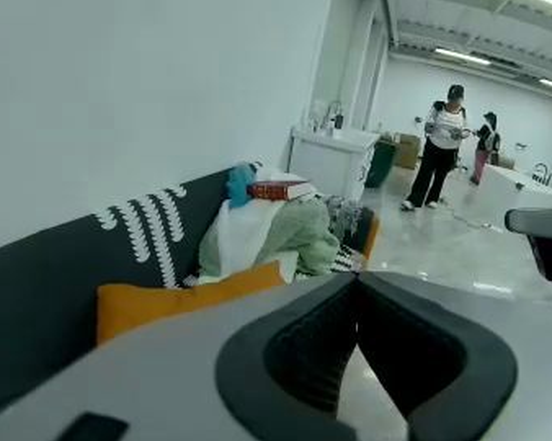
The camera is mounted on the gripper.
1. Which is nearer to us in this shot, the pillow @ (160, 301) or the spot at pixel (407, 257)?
The pillow @ (160, 301).
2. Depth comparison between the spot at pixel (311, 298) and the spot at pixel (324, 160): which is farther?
The spot at pixel (324, 160).
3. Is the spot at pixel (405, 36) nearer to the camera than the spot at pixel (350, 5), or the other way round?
The spot at pixel (350, 5).
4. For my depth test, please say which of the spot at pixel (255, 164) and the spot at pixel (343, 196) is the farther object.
The spot at pixel (343, 196).
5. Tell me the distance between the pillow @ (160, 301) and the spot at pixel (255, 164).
~0.78 m.
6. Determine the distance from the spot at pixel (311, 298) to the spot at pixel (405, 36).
~4.88 m.
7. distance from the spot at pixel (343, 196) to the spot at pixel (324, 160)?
~0.27 m.
